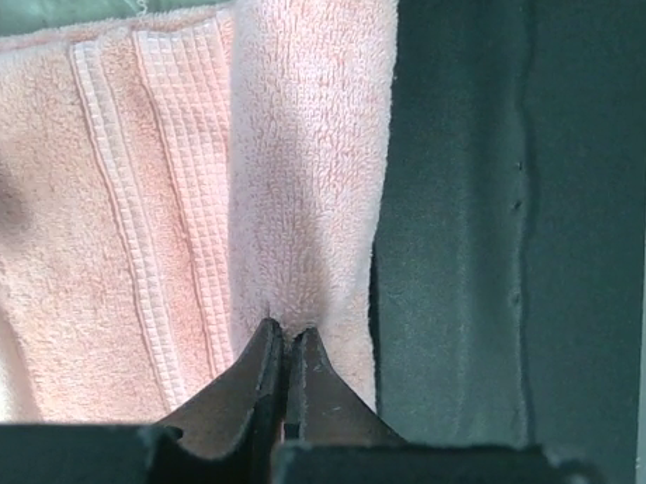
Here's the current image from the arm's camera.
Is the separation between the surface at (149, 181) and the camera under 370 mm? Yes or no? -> Yes.
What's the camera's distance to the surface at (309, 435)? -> About 74 mm.
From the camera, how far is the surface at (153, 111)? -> About 204 mm.
